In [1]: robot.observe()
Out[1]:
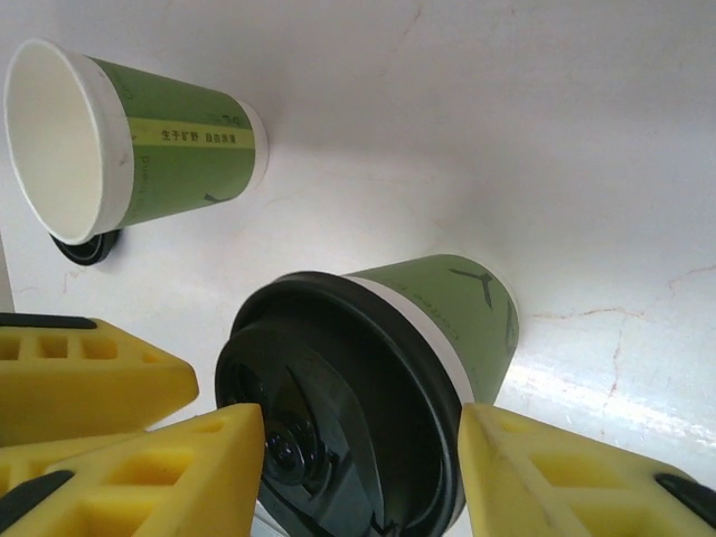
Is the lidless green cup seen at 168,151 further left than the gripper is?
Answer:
Yes.
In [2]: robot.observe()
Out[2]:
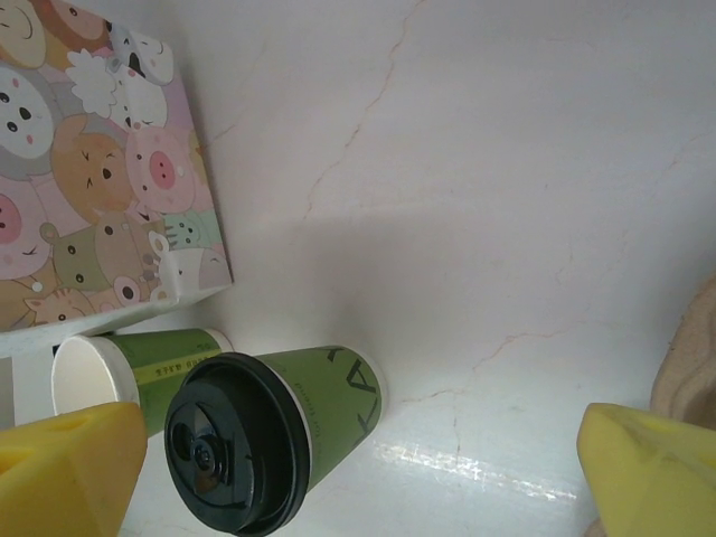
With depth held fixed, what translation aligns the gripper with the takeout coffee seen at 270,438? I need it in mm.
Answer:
Left: 40 millimeters, down: 81 millimeters.
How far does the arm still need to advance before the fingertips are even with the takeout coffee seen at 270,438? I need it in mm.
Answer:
~69 millimeters.
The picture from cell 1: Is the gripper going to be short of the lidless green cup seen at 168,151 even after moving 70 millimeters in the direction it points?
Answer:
Yes.
